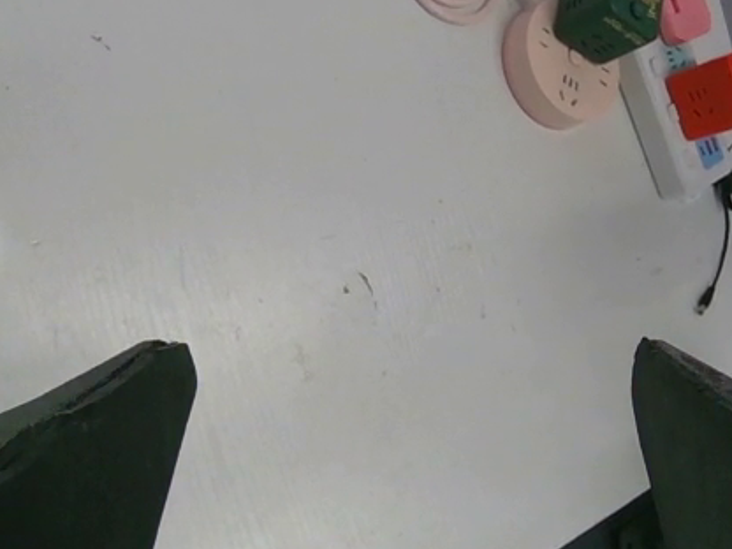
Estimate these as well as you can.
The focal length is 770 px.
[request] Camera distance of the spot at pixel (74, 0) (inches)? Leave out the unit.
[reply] 17.3
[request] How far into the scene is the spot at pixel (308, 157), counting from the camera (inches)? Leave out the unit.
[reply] 19.7
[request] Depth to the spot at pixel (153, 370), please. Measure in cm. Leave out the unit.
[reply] 13.1
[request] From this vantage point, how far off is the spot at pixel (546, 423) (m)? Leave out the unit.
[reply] 0.575
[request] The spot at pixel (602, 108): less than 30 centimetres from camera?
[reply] Nope.
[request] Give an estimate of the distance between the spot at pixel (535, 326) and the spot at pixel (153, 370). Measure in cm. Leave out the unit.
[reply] 47.9
